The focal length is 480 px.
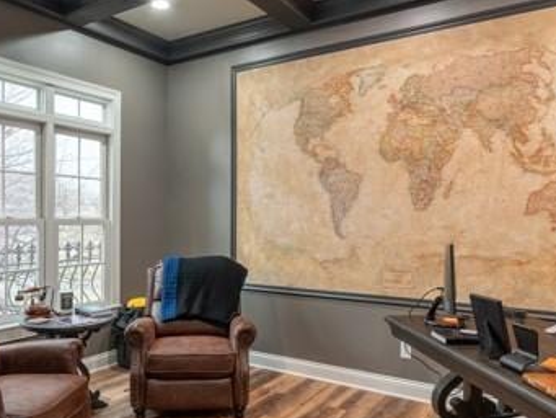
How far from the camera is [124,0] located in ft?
11.3

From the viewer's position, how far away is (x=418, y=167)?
3557 millimetres

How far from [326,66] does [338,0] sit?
46cm

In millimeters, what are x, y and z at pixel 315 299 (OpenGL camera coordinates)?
(297, -747, -3927)

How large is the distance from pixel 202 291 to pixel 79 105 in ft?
6.24

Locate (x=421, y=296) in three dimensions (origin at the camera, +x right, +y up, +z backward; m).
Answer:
(1.01, -0.63, -3.49)

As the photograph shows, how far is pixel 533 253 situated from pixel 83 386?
284cm

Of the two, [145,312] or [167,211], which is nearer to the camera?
[145,312]

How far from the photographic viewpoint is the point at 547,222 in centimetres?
317

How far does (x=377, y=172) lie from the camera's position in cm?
370

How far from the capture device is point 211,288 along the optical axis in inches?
142

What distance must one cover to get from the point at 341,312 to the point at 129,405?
5.73ft

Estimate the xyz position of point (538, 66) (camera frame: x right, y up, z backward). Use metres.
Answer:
(1.61, 0.88, -3.24)

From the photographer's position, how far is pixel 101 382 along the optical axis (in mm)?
3653

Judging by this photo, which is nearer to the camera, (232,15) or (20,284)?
(20,284)

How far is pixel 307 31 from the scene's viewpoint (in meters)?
4.06

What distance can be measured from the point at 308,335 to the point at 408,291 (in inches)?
35.8

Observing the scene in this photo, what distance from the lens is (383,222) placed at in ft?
12.0

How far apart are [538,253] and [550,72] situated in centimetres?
112

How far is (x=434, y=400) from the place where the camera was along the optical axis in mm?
2588

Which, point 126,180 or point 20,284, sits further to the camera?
point 126,180
